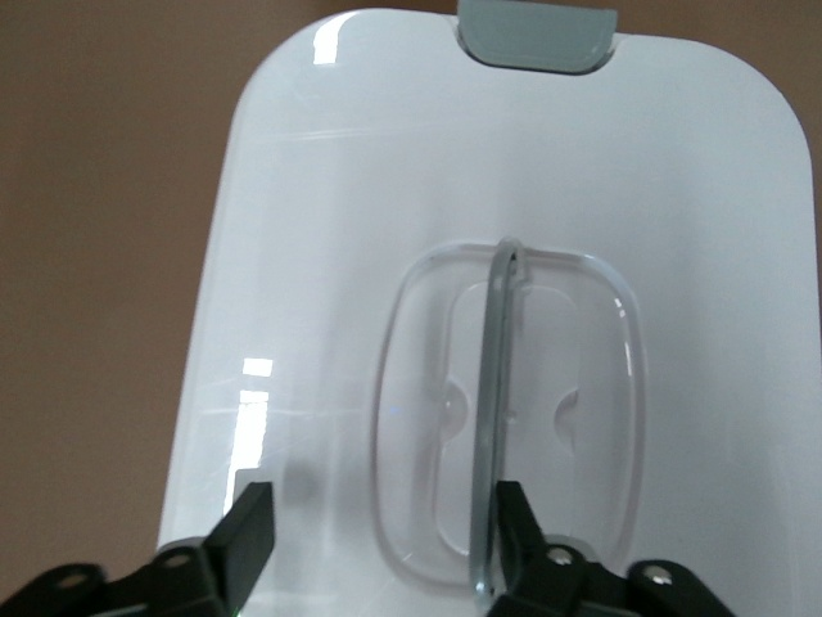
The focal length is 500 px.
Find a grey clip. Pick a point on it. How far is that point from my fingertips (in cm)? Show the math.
Where the fingertips would meet: at (383, 502), depth: about 16.4 cm
Grey clip: at (538, 31), depth: about 23.0 cm
Ahead = object depth - fingertip depth = 23.0 - 16.4 = 6.6 cm
Right of the fingertips: about 6.8 cm
Down from the fingertips: about -19.4 cm
Straight-line distance = sqrt(ahead^2 + right^2 + down^2) = sqrt(6.6^2 + 6.8^2 + (-19.4)^2) = 21.6 cm
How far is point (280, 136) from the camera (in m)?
0.222
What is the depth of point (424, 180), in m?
0.220
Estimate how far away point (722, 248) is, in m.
0.213
